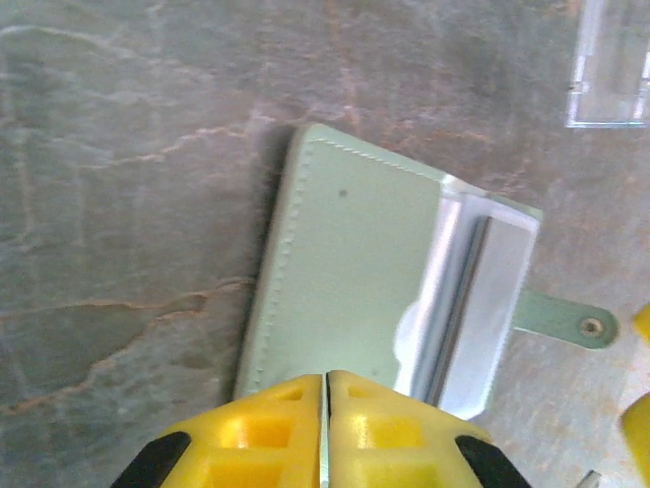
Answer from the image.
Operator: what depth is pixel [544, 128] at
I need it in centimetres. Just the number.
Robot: 18.8
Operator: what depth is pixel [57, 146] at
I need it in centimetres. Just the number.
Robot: 6.4
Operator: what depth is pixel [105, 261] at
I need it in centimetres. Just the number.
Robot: 7.3
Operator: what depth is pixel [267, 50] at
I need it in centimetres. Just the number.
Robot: 8.5
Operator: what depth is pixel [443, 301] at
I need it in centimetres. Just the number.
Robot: 14.3
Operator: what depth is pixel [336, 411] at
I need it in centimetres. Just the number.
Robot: 7.1
